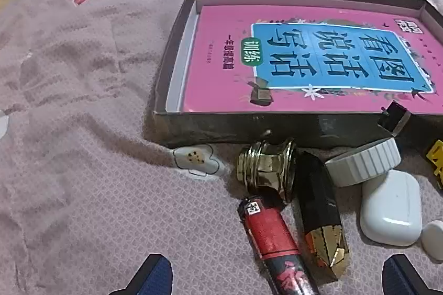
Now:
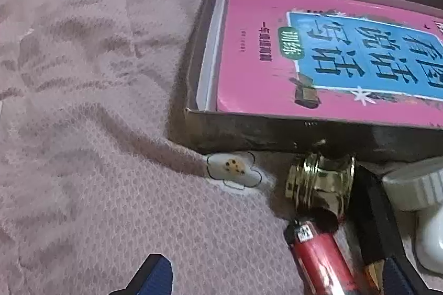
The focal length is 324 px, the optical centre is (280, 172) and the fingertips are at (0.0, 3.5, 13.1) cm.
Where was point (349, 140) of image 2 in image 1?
[295, 130]
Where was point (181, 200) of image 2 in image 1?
[153, 186]
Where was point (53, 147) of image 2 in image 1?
[52, 150]
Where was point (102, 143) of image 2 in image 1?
[91, 144]
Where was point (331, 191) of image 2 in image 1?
[270, 170]
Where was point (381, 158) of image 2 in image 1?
[328, 144]
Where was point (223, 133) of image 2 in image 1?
[185, 130]
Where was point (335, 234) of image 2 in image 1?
[283, 209]
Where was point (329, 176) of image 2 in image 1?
[269, 158]
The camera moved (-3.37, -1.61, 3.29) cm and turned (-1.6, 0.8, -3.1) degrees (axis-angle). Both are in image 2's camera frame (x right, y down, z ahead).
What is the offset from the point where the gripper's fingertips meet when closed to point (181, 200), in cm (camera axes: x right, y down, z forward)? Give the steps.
Match in image 1: (153, 186)
Lens distortion: too large to triangulate
Estimated depth ~ 16.7 cm
Right of the camera ~ -5.3 cm
Down from the camera ~ 1.5 cm
From the fingertips = (right, down, depth) - fingertips = (-5.3, 1.5, 16.7) - (0.0, 3.5, 13.1) = (-5.3, -2.0, 3.6) cm
Would the fingertips close on that exact spot? no
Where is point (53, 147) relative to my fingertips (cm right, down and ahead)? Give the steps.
Match in image 1: (52, 150)
Lens distortion: too large to triangulate
Estimated depth ~ 16.6 cm
Right of the camera ~ -14.2 cm
Down from the camera ~ -1.6 cm
From the fingertips = (right, down, depth) - fingertips = (-14.2, -1.6, 16.6) - (0.0, 3.5, 13.1) = (-14.2, -5.1, 3.5) cm
Would the fingertips close on that exact spot? no
